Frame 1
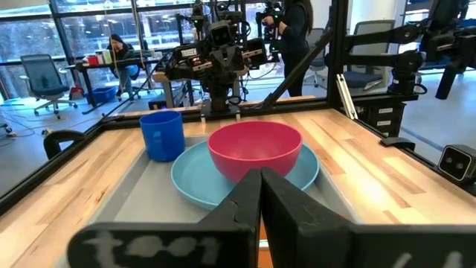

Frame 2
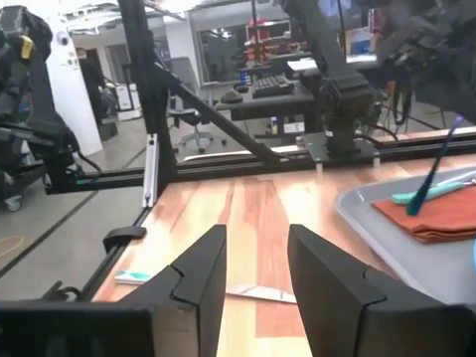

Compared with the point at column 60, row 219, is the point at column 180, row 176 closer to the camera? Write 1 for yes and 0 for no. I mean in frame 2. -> 1
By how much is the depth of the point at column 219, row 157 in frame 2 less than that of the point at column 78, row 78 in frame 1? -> 339.6 cm
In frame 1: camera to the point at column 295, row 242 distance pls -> 6.2 cm
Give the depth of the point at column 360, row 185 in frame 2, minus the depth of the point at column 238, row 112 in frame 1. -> -21.9 cm
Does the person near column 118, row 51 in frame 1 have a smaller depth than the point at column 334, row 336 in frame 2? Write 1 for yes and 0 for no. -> 0
